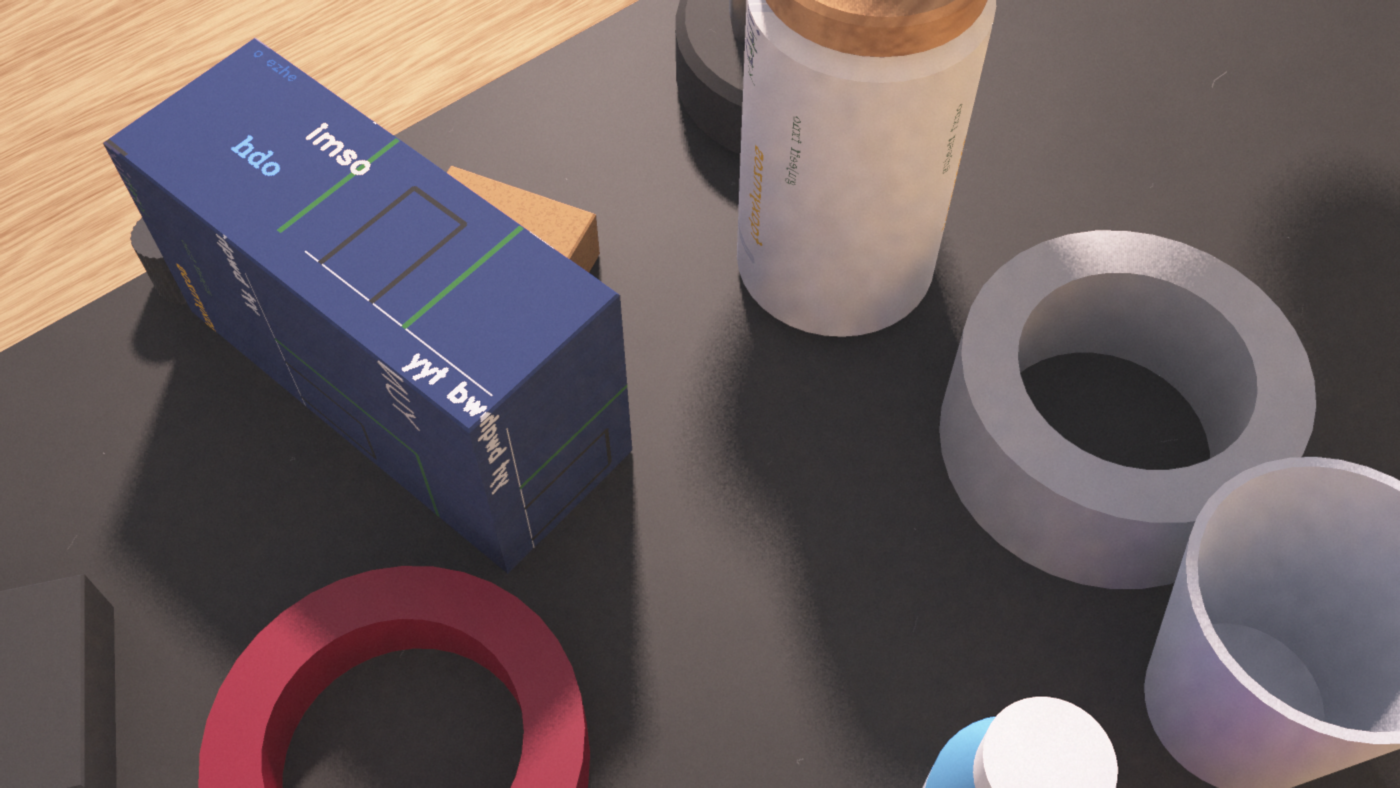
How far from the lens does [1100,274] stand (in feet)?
1.52

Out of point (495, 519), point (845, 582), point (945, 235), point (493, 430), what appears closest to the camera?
point (493, 430)

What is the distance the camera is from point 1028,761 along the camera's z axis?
0.31 m

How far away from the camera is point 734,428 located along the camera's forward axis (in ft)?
1.60

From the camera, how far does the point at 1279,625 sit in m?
0.44

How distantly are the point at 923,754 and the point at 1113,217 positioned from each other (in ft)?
0.76

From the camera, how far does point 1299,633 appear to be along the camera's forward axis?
43.3 cm

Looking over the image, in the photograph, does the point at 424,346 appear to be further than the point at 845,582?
No

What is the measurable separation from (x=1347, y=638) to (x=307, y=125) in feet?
1.18

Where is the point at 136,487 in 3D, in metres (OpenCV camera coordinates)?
(-0.194, 0.032, 0.474)

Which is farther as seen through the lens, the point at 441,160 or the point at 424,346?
the point at 441,160

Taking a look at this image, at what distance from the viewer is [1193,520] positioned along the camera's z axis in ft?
1.36

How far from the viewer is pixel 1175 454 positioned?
482 mm

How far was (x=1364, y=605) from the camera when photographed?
407 millimetres

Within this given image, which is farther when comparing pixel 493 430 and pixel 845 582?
pixel 845 582

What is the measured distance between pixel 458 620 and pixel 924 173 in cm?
20.1

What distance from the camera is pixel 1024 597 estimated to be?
0.45m

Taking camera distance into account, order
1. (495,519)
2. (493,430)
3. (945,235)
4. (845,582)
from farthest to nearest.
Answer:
(945,235) > (845,582) > (495,519) > (493,430)

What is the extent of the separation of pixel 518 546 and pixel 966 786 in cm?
18.0

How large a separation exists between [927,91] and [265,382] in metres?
0.26

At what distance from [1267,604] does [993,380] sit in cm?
11.0

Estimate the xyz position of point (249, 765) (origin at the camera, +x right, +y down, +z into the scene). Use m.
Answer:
(-0.130, 0.107, 0.399)

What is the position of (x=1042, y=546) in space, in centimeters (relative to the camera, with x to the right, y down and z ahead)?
(11.1, 4.9, 44.7)
